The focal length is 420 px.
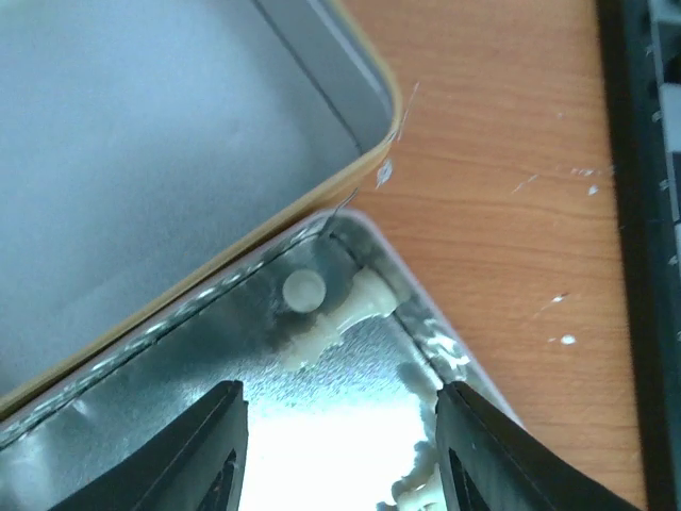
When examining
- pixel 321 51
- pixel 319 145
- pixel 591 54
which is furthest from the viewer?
pixel 591 54

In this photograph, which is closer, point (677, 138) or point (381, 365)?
point (381, 365)

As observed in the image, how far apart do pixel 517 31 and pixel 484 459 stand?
20.1 cm

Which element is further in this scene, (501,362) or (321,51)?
(501,362)

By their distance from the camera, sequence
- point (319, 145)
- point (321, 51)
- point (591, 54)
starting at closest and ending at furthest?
point (321, 51) → point (319, 145) → point (591, 54)

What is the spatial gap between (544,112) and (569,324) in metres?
0.099

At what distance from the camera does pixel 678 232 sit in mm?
179

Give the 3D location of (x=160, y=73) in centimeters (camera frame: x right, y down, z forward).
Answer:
(-7.2, -7.4, 16.8)

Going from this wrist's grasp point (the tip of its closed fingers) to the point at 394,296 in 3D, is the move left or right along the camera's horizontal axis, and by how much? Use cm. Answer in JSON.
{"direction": "right", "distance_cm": 1.9}

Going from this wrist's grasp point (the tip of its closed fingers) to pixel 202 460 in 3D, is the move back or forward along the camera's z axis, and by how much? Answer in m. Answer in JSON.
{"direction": "back", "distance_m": 0.023}

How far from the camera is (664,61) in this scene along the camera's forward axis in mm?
189

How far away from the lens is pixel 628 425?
181 mm

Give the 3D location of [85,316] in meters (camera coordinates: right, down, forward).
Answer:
(-0.092, 0.022, 0.151)

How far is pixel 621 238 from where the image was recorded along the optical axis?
0.192 metres

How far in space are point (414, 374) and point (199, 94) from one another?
143mm

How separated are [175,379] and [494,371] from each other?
0.420 ft

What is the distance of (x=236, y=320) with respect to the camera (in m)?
0.158

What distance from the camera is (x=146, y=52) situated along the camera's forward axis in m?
0.168

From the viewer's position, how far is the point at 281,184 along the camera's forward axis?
17.0cm

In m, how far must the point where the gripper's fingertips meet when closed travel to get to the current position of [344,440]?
0.072

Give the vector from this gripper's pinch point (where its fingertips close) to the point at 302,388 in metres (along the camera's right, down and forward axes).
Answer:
(-0.014, 0.015, 0.064)

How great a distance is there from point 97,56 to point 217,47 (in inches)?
1.87

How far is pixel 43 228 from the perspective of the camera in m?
0.153

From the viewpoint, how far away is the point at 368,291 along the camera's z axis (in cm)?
15.1

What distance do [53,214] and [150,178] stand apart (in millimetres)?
37

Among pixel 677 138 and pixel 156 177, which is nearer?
pixel 156 177

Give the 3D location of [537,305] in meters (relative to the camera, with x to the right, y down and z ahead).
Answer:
(0.088, 0.021, 0.182)
